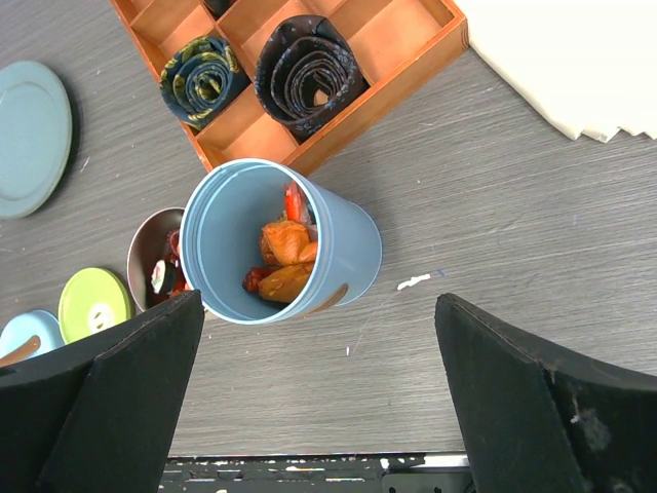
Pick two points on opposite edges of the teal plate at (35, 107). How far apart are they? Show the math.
Real span: about 20.1 cm
Edges: (36, 63), (36, 209)
Span in the image = 209 - 63 = 146 px
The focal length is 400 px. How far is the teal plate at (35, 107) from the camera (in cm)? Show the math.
Distance = focal length * real span / span in the image = 400 * 20.1 / 146 = 55.1 cm
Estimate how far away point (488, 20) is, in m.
0.335
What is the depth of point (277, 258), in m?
0.318
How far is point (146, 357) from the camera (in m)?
0.104
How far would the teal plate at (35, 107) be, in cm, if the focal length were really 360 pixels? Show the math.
Distance = focal length * real span / span in the image = 360 * 20.1 / 146 = 49.6 cm
